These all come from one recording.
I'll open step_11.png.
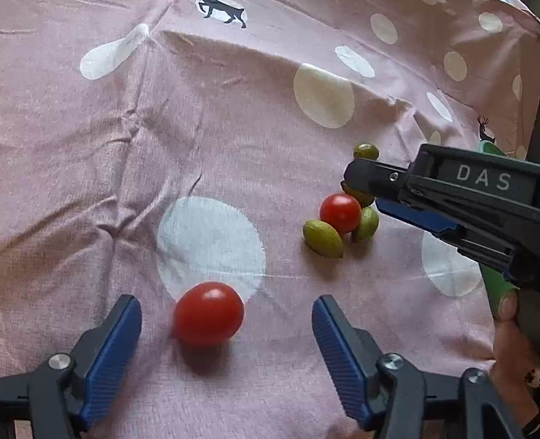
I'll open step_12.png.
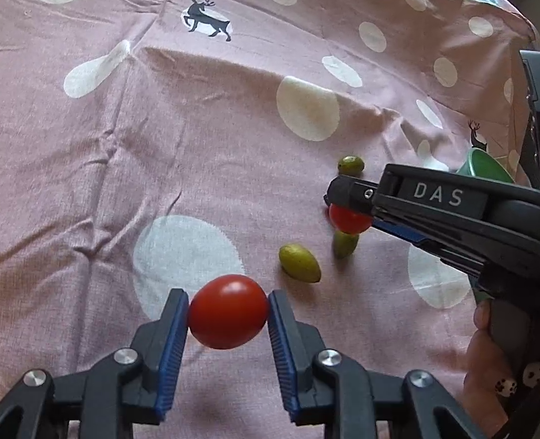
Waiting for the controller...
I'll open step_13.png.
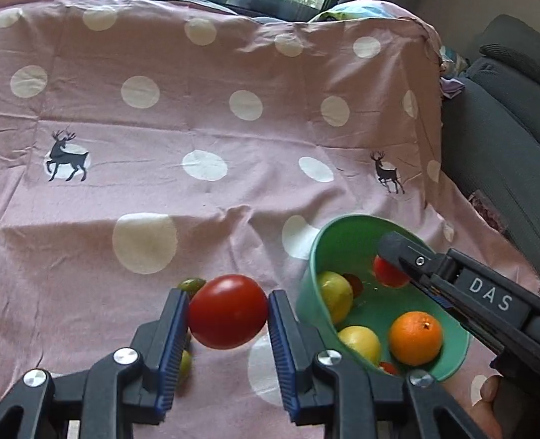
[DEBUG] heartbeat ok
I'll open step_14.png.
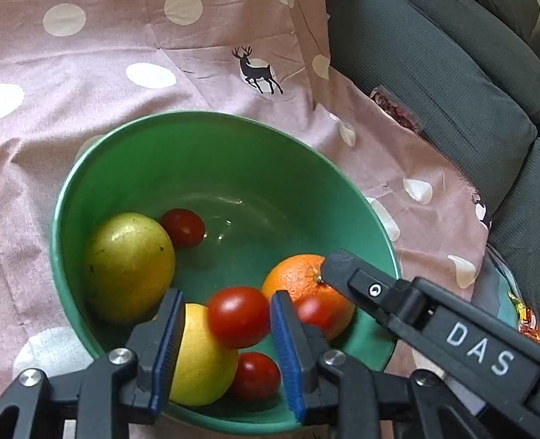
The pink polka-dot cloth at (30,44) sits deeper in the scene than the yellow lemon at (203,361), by 13.5 centimetres.
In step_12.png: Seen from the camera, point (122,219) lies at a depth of 14.2 centimetres.
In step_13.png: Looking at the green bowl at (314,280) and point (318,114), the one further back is point (318,114).
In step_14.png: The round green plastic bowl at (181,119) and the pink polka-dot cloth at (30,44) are 31.2 centimetres apart.
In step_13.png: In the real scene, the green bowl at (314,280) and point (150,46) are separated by 49.3 centimetres, point to point.
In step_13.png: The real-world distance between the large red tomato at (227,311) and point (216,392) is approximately 16.2 centimetres.
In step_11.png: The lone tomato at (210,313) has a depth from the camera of 12.2 centimetres.
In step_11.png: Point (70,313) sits 9.5 centimetres from the camera.
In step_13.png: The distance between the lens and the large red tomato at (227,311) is 10.7 centimetres.
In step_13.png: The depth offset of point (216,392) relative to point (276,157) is -28.9 centimetres.
